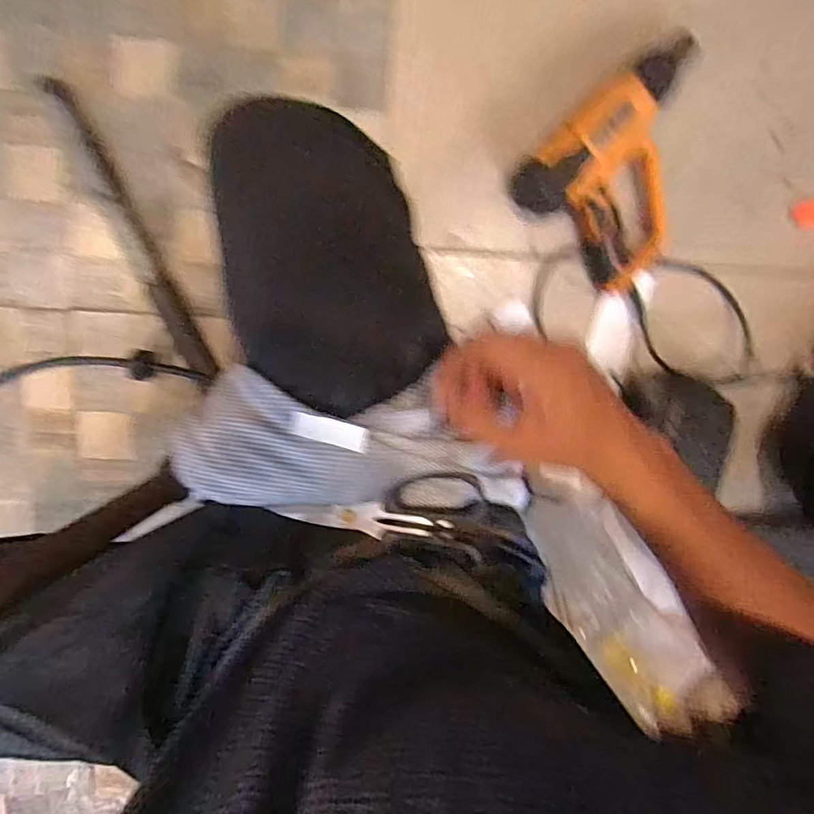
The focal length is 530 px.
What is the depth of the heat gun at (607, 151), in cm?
63.9
